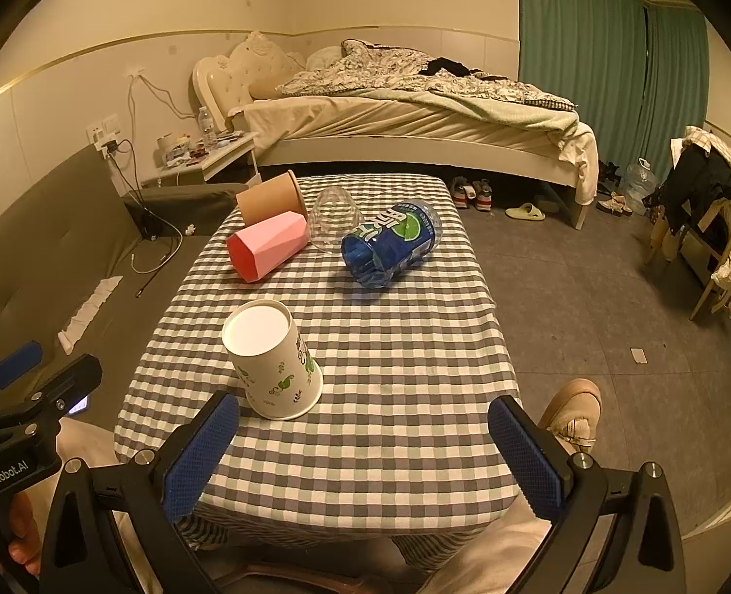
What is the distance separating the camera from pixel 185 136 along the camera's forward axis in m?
1.141

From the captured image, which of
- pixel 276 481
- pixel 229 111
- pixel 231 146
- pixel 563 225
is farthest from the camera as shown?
pixel 563 225

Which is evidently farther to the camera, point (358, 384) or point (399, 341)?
point (399, 341)

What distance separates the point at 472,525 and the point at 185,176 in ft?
4.204

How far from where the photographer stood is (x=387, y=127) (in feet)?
4.114

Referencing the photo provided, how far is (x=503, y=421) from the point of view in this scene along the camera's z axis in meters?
0.090

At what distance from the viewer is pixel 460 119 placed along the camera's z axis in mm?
1162

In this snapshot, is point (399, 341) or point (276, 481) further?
point (399, 341)

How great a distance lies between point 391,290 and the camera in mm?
329

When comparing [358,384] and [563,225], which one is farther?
[563,225]

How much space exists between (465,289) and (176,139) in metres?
1.420

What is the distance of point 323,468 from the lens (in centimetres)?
19.6

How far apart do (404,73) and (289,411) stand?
1799mm

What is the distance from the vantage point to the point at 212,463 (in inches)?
3.00

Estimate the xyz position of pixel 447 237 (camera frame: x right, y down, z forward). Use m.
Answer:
(0.113, -0.083, 0.399)

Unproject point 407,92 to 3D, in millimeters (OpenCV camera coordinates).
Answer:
(196, -969, 1165)

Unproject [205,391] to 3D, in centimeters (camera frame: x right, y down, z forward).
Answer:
(-15.2, 8.8, 24.4)

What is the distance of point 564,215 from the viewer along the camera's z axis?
146.8 centimetres

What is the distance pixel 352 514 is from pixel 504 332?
2.862 feet

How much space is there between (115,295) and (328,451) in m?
0.860

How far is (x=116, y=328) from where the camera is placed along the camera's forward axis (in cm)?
57.2

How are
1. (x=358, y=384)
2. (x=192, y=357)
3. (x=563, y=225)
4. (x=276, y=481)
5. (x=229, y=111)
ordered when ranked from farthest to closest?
(x=563, y=225), (x=229, y=111), (x=192, y=357), (x=358, y=384), (x=276, y=481)

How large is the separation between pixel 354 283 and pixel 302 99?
1.386 metres
